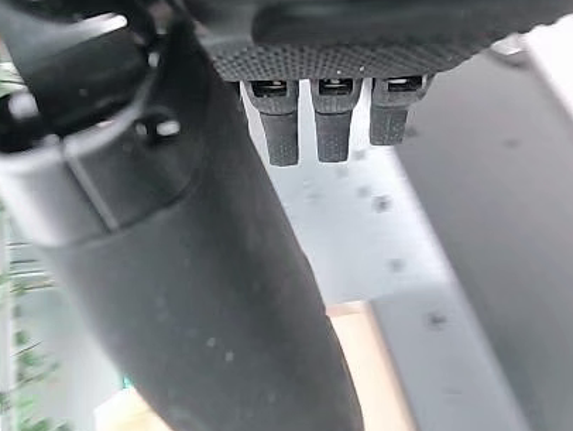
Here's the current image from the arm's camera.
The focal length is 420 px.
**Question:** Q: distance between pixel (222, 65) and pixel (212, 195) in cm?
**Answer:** 3.1 centimeters

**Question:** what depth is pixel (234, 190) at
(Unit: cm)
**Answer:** 6.4 centimeters

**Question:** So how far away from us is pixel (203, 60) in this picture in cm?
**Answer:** 6.0 centimeters

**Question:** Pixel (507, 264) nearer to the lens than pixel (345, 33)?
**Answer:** nope

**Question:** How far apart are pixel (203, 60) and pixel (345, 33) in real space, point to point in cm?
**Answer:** 2.1 centimeters

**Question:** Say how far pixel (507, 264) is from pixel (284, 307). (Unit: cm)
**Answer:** 32.7 centimeters

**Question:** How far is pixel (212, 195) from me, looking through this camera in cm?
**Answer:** 6.0 centimeters

